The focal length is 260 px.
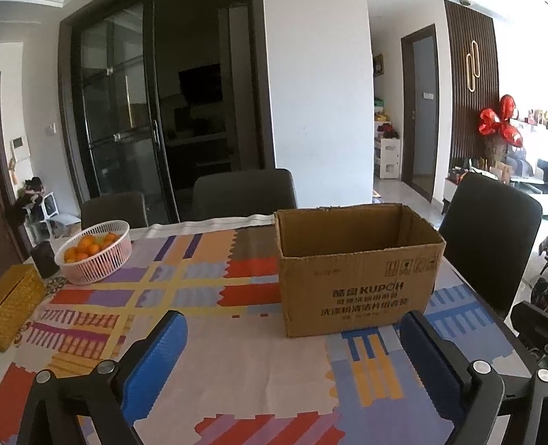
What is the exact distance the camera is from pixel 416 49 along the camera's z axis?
8.354 feet

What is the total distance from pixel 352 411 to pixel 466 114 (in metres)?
2.78

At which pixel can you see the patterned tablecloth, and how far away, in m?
(228, 374), 0.321 m

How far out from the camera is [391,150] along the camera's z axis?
3.37m

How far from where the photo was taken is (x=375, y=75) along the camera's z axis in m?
3.74

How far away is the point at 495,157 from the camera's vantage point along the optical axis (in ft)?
6.28

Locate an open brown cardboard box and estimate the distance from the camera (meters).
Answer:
(359, 281), 0.322 meters

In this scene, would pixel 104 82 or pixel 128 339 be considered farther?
pixel 104 82

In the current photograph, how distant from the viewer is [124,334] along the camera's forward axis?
39.4 centimetres

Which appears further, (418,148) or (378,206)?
(418,148)

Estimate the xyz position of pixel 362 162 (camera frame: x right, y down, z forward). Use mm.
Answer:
(531, -373, 1496)

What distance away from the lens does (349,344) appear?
0.35m

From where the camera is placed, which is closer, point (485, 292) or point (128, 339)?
point (128, 339)

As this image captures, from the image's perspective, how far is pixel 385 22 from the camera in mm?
2643

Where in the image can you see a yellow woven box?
(6, 307)

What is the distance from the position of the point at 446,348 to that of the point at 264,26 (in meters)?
1.59

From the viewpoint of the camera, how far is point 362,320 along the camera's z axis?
35.7cm

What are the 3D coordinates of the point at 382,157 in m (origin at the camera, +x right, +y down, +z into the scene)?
(1.534, -0.958, 3.438)

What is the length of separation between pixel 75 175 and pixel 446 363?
222.2 cm

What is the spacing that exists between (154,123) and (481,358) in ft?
6.14
